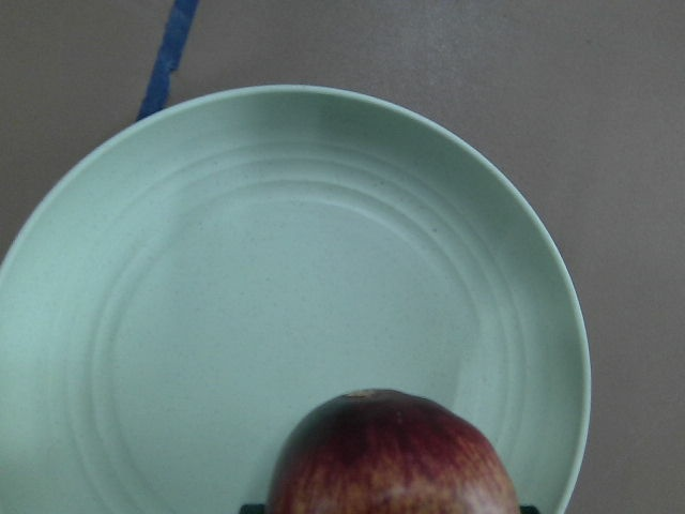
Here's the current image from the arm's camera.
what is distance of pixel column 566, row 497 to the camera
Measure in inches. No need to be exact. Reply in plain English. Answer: Pixel column 566, row 497 sits about 7 inches away.
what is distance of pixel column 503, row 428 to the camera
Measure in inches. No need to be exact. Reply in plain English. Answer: Pixel column 503, row 428 sits about 8 inches away.
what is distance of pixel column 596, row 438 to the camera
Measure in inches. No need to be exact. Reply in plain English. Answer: Pixel column 596, row 438 sits about 9 inches away.
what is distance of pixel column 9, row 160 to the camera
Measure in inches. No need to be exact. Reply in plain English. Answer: Pixel column 9, row 160 sits about 8 inches away.
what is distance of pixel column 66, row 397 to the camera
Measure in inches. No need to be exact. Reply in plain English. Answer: Pixel column 66, row 397 sits about 8 inches away.
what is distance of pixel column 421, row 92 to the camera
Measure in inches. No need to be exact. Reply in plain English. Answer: Pixel column 421, row 92 sits about 8 inches away.
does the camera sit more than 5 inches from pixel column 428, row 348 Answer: yes
